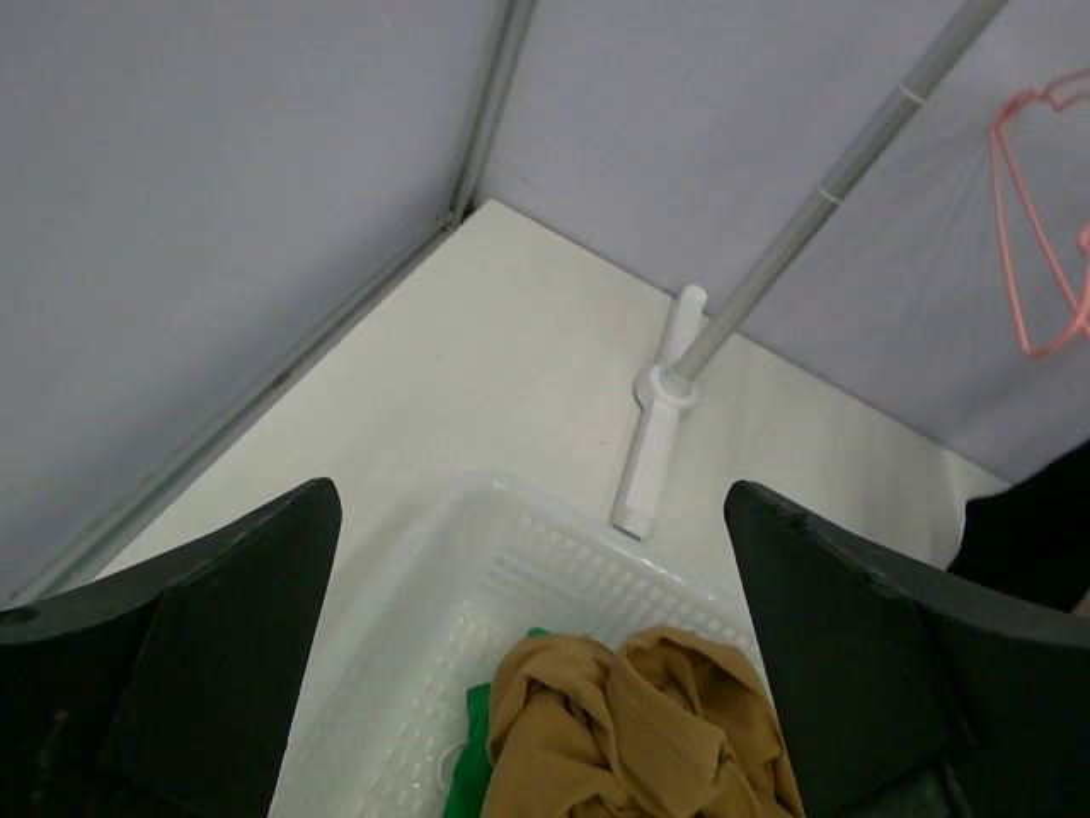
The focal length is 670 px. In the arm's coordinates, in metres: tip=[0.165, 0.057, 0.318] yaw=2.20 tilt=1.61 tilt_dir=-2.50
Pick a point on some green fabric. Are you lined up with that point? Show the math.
Green fabric: at (470, 776)
Spot straight below the gripper: (359, 807)
Offset right in the picture ≈ 0.054 m
Offset up in the picture ≈ 0.013 m
Picture right, in the arm's axes = (cos(yaw), sin(yaw)) = (cos(2.20), sin(2.20)) = (-0.589, 0.808)
Picture up, in the arm's axes = (-sin(yaw), cos(yaw)) = (-0.808, -0.589)
Move = offset right × picture right + offset up × picture up = 0.054 × (-0.589, 0.808) + 0.013 × (-0.808, -0.589) = (-0.042, 0.036) m
New position = tip + move = (0.165, 0.057) + (-0.042, 0.036) = (0.123, 0.093) m
Distance to move = √((-0.042)² + 0.036²) = 0.055 m
Lined up (within 0.02 m)? 0.055 ≥ 0.02, so no
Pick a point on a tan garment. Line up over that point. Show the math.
Tan garment: at (659, 728)
Spot straight below the gripper: (359, 807)
Offset right in the picture ≈ 0.121 m
Offset up in the picture ≈ 0.016 m
Picture right, in the arm's axes = (cos(yaw), sin(yaw)) = (cos(2.20), sin(2.20)) = (-0.589, 0.808)
Picture up, in the arm's axes = (-sin(yaw), cos(yaw)) = (-0.808, -0.589)
Move = offset right × picture right + offset up × picture up = 0.121 × (-0.589, 0.808) + 0.016 × (-0.808, -0.589) = (-0.084, 0.088) m
New position = tip + move = (0.165, 0.057) + (-0.084, 0.088) = (0.081, 0.145) m
Distance to move = √((-0.084)² + 0.088²) = 0.122 m
Lined up to begin with (within 0.02 m)? 0.122 ≥ 0.02, so no
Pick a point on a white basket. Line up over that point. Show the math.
White basket: at (501, 561)
Spot straight below the gripper: (359, 807)
Offset right in the picture ≈ 0.059 m
Offset up in the picture ≈ 0.137 m
Picture right, in the arm's axes = (cos(yaw), sin(yaw)) = (cos(2.20), sin(2.20)) = (-0.589, 0.808)
Picture up, in the arm's axes = (-sin(yaw), cos(yaw)) = (-0.808, -0.589)
Move = offset right × picture right + offset up × picture up = 0.059 × (-0.589, 0.808) + 0.137 × (-0.808, -0.589) = (-0.145, -0.033) m
New position = tip + move = (0.165, 0.057) + (-0.145, -0.033) = (0.020, 0.024) m
Distance to move = √((-0.145)² + (-0.033)²) = 0.149 m
Lined up to begin with (within 0.02 m)? 0.149 ≥ 0.02, so no
